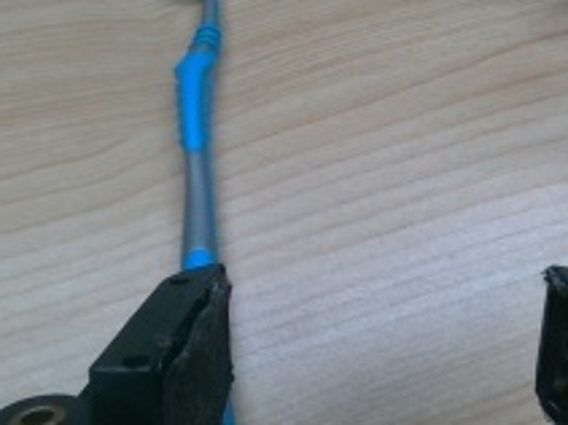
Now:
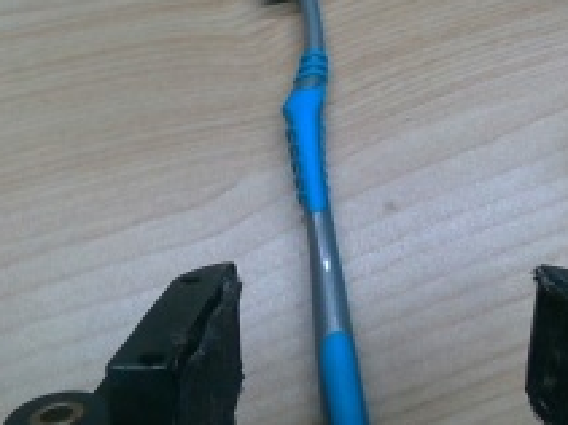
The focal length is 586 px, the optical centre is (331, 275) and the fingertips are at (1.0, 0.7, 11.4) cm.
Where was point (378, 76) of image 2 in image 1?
[269, 52]
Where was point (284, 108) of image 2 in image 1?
[175, 70]
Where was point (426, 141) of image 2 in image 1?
[309, 103]
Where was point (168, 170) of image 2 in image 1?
[67, 127]
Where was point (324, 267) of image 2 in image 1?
[195, 197]
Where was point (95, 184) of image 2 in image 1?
out of view
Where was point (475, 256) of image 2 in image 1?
[345, 197]
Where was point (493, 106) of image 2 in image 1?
[373, 75]
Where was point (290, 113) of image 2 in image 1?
[179, 71]
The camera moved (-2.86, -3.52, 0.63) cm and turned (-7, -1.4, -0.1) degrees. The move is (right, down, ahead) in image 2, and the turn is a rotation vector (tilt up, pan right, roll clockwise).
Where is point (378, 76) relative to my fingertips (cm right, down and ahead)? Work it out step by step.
Match in image 1: (269, 52)
Lens distortion: small
With the camera's turn undone = (269, 52) rotated by (7, 1.4, 0.1) degrees = (281, -34)
Shift in y = -34 - 76 = -110 px
Pixels from centre = -34 - 275 = -309 px
Depth = (focal length * move down - pixels from centre * move ahead) / shift = (586 * (-3.52) - (-309) * 0.63) / (-110) = (-2062.72 - (-194.67)) / (-110) = -1868.05 / (-110) = 17.0 cm
Right of the camera = (x - centre x) * depth / focal length = (378 - 331) * 17.0 / 586 = 1.4 cm
Down from the camera = (y - centre y) * depth / focal length = (76 - 275) * 17.0 / 586 = -5.8 cm
From the fingertips = (right, down, depth) - fingertips = (1.4, -5.8, 17.0) - (1.0, 0.7, 11.4) = (0.4, -6.5, 5.6) cm
If I closed now, would that point be between the fingertips? no
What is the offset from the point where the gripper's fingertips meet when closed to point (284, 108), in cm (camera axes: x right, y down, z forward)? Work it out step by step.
Match in image 1: (175, 70)
Lens distortion: small
With the camera's turn undone = (175, 70) rotated by (7, 1.4, 0.1) degrees = (183, -13)
Shift in y = -13 - 108 = -121 px
Pixels from centre = -13 - 275 = -288 px
Depth = (focal length * move down - pixels from centre * move ahead) / shift = (586 * (-3.52) - (-288) * 0.63) / (-121) = (-2062.72 - (-181.44)) / (-121) = -1881.28 / (-121) = 15.5 cm
Right of the camera = (x - centre x) * depth / focal length = (284 - 331) * 15.5 / 586 = -1.2 cm
Down from the camera = (y - centre y) * depth / focal length = (108 - 275) * 15.5 / 586 = -4.4 cm
From the fingertips = (right, down, depth) - fingertips = (-1.2, -4.4, 15.5) - (1.0, 0.7, 11.4) = (-2.2, -5.1, 4.1) cm
If I closed now, would that point be between the fingertips? no
